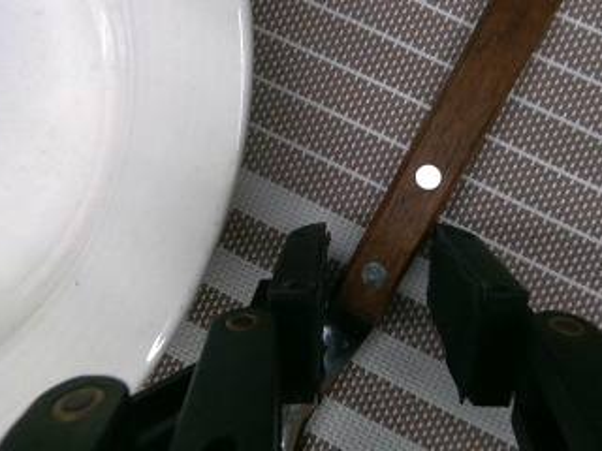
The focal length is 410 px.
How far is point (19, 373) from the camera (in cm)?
9.3
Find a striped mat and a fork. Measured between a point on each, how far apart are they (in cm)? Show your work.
Striped mat: at (601, 188), depth ≈ 11.3 cm
Fork: at (439, 141), depth ≈ 9.8 cm
Difference in the image plane ≈ 5.0 cm
Depth difference = 11.3 - 9.8 = 1.5 cm
Distance = √(difference in the image plane² + depth difference²) = √(5.0² + 1.5²) = 5.2 cm
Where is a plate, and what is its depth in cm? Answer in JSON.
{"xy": [61, 188], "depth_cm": 11.5}
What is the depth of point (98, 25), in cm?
11.0
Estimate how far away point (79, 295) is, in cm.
9.5
